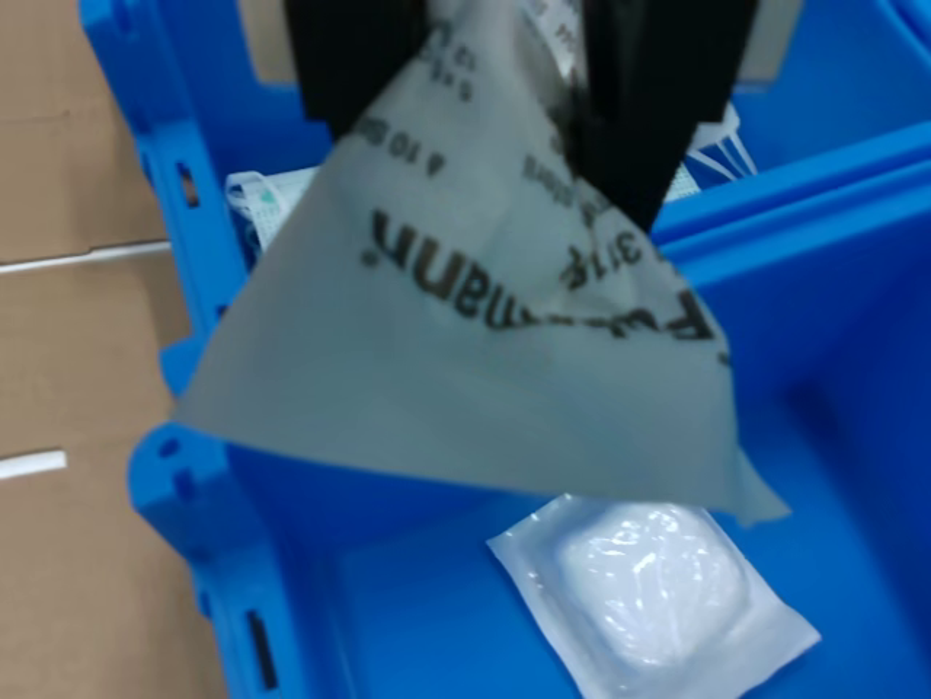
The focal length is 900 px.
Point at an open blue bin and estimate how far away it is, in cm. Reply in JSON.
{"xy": [188, 479], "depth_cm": 20.3}
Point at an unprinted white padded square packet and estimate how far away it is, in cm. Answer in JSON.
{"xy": [655, 590], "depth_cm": 27.6}
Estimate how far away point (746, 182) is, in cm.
23.5
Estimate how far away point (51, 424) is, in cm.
31.2
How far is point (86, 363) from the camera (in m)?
0.33
